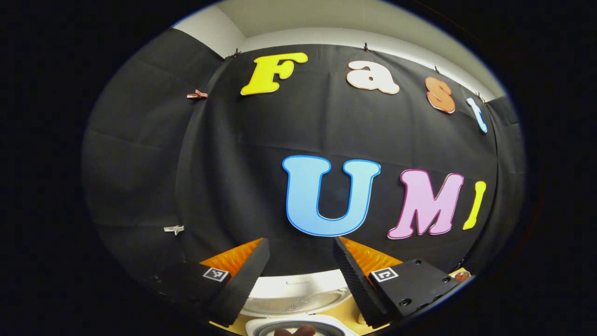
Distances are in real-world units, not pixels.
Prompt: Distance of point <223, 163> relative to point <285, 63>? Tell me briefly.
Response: Approximately 595 mm.

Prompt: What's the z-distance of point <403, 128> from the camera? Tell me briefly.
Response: 440 mm from the camera.

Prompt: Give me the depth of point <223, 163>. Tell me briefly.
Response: Maybe 532 mm.

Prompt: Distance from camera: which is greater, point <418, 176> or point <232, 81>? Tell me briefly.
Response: That would be point <232, 81>.

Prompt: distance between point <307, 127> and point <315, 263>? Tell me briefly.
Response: I get 558 mm.

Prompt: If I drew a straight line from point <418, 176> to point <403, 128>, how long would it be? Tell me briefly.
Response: It comes to 206 mm.

